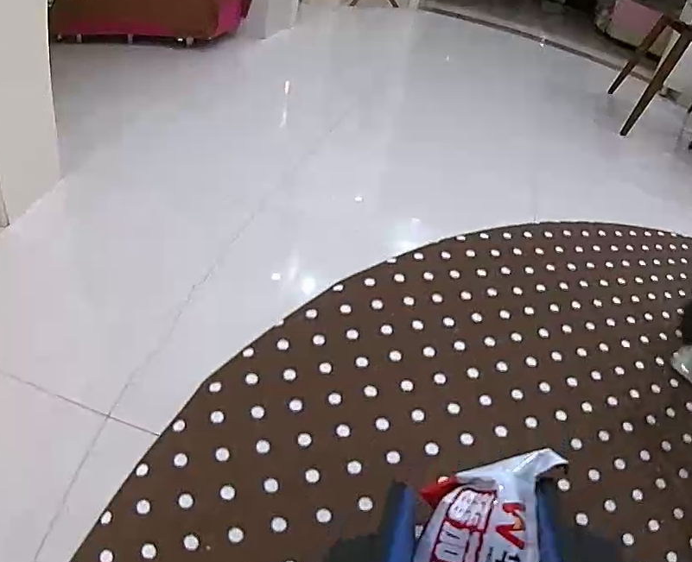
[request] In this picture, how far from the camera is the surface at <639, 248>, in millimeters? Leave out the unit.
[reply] 258
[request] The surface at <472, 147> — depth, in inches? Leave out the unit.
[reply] 82.7
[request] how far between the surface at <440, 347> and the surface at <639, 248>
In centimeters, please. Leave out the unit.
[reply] 14.7
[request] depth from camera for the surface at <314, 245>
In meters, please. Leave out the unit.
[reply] 1.469
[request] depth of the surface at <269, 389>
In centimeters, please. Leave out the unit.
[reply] 17.1
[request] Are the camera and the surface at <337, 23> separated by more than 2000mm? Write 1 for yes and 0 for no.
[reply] 1
